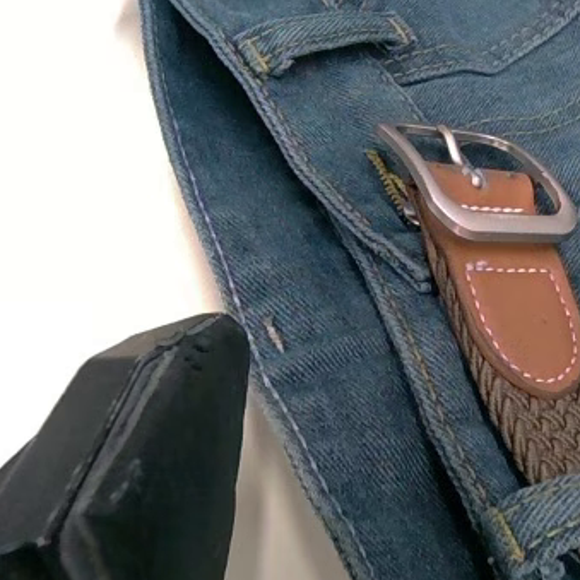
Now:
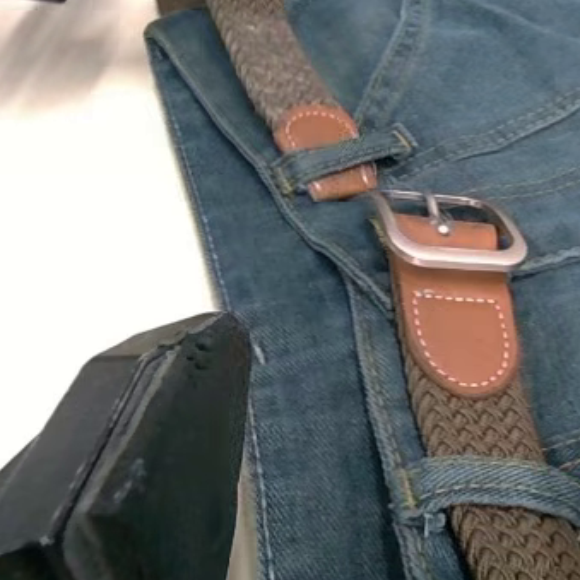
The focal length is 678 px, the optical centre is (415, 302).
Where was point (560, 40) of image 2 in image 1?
out of view
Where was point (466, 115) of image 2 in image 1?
[451, 42]
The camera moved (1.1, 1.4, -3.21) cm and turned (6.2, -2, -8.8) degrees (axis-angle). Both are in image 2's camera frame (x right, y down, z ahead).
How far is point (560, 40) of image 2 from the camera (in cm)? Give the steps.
Same point in image 1: out of view, so can't triangulate
Depth ~ 28.7 cm
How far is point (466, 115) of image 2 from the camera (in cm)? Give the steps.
Same point in image 1: (451, 42)
Lens distortion: small
Without the rotation = (451, 42) rotated by (-6.2, 2, 8.8) degrees = (506, 132)
Parallax in x = 506 - 466 = 40 px
Pixels from centre = 506 - 415 = 91 px
Depth = (focal length * move right - pixels from centre * move ahead) / parallax = (678 * 1.1 - 91 * (-3.21)) / 40 = (745.8 - (-292.11)) / 40 = 1037.91 / 40 = 25.9 cm
